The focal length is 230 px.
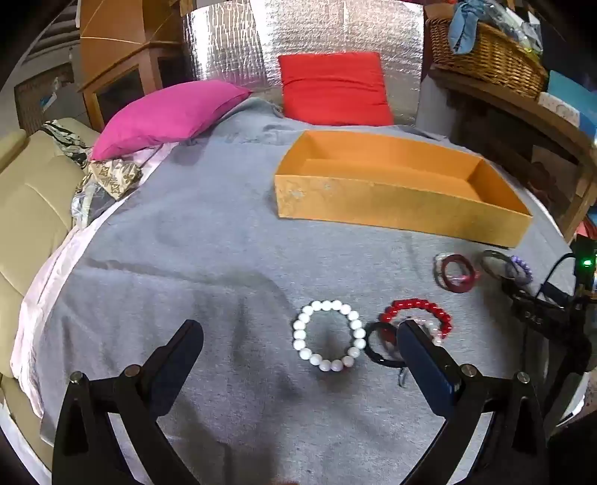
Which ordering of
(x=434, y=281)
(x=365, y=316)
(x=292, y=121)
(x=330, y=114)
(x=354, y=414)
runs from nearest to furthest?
(x=354, y=414)
(x=365, y=316)
(x=434, y=281)
(x=292, y=121)
(x=330, y=114)

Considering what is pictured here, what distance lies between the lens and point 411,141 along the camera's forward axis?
13.28 inches

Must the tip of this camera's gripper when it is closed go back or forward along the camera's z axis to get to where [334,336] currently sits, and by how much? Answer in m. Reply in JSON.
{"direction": "forward", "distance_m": 0.068}

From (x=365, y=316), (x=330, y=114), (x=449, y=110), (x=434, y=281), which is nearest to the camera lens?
(x=365, y=316)

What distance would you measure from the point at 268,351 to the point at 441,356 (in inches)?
6.01

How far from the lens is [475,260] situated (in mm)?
248

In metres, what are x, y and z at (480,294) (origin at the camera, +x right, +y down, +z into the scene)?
(0.223, 0.047, 0.214)

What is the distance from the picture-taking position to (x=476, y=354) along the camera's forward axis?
169mm

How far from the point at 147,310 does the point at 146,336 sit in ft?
0.103

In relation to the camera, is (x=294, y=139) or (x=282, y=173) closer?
(x=282, y=173)

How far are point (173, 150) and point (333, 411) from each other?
0.599 meters

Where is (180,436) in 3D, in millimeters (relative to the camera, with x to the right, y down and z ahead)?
(-103, 158, 133)

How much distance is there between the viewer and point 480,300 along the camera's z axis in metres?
0.210

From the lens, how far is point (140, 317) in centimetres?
20.6

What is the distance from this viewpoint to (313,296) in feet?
0.750

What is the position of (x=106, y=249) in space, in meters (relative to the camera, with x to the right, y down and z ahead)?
(-0.312, -0.010, 0.275)

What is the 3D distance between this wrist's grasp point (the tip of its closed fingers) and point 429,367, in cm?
7.9

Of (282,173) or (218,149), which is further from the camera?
(218,149)

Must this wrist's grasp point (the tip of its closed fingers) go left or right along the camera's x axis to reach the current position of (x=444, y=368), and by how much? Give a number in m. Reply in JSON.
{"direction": "right", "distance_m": 0.054}

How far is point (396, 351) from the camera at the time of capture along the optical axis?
184mm

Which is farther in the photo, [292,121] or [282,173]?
[292,121]

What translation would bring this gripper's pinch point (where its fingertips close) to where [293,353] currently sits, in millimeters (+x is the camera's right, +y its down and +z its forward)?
(-4, 51, 59)

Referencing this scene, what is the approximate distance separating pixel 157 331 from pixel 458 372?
0.822ft

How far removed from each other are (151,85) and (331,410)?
1.019m

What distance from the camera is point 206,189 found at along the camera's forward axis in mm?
365

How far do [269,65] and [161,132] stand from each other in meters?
0.663

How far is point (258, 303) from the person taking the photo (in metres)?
0.224
